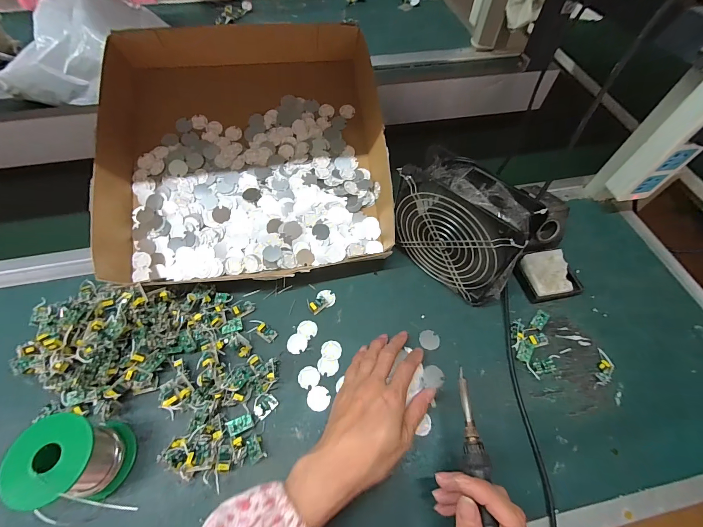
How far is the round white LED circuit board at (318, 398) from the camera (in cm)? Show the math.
Opposite edges: (318, 385), (318, 412)
True size ≈ 2.9 cm
Size in pixels = 412 - 385 = 27 px
Focal length ≈ 320 px
Distance from the camera = focal length · true size / size in pixels = 320 · 2.9 / 27 = 34.4 cm
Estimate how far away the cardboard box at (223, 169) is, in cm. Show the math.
Opposite edges: (95, 154), (389, 154)
True size ≈ 42.9 cm
Size in pixels = 389 - 95 = 294 px
Distance from the camera = focal length · true size / size in pixels = 320 · 42.9 / 294 = 46.7 cm
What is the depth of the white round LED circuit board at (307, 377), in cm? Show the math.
Opposite edges: (308, 366), (308, 389)
True size ≈ 2.7 cm
Size in pixels = 389 - 366 = 23 px
Distance from the camera = focal length · true size / size in pixels = 320 · 2.7 / 23 = 37.6 cm
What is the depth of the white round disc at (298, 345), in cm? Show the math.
Opposite edges: (286, 343), (307, 343)
True size ≈ 2.6 cm
Size in pixels = 307 - 286 = 21 px
Distance from the camera = focal length · true size / size in pixels = 320 · 2.6 / 21 = 39.6 cm
